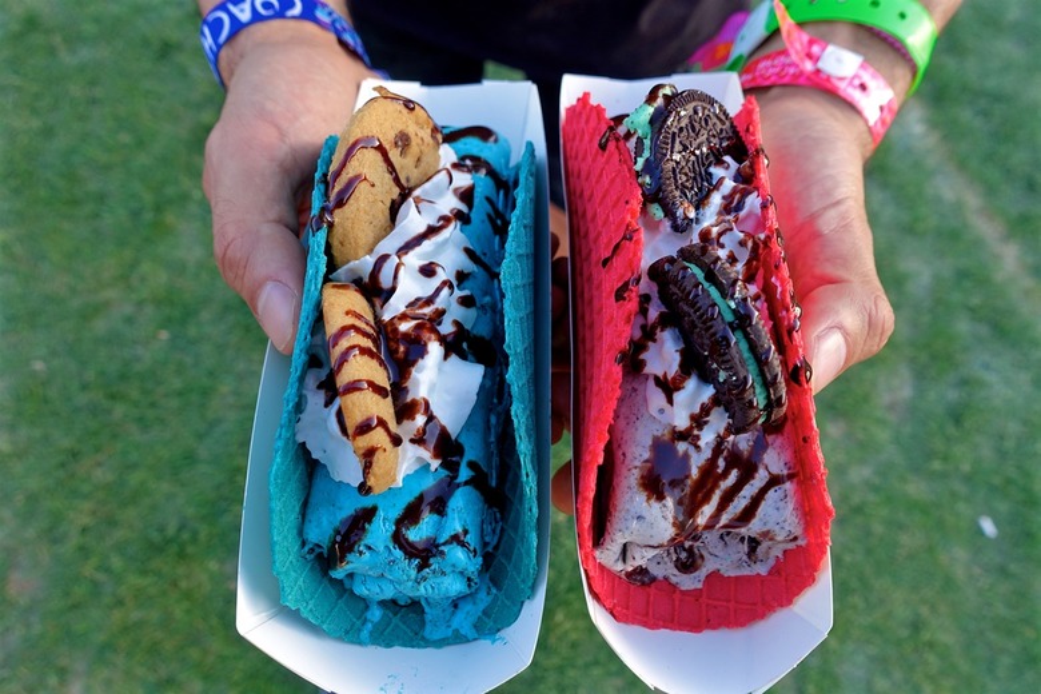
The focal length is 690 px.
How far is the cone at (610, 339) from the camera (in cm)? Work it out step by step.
Opposite edges: (600, 106), (610, 616)
Physical span ≈ 14.4 cm
Span in the image = √((610 - 600)² + (616 - 106)²) = 510 px
Distance from the camera = focal length · physical span / span in the image = 690 · 14.4 / 510 = 19.5 cm
